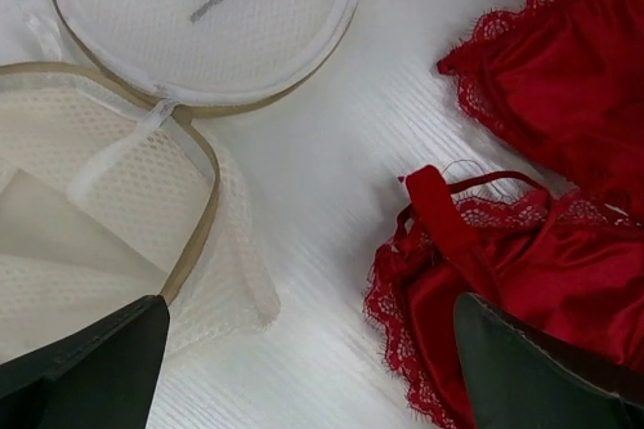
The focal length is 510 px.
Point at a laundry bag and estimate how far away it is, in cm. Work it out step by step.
Position in the image: (205, 19)
Opposite edges: (63, 19), (349, 19)
Span in the image = 349 - 63 = 286 px
Physical span ≈ 14.3 cm
Depth = focal length · physical span / span in the image = 510 · 14.3 / 286 = 25.5 cm
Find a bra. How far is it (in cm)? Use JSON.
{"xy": [586, 275], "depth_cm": 25.9}
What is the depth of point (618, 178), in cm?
25.0
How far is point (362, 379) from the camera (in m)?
0.28
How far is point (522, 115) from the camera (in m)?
0.26
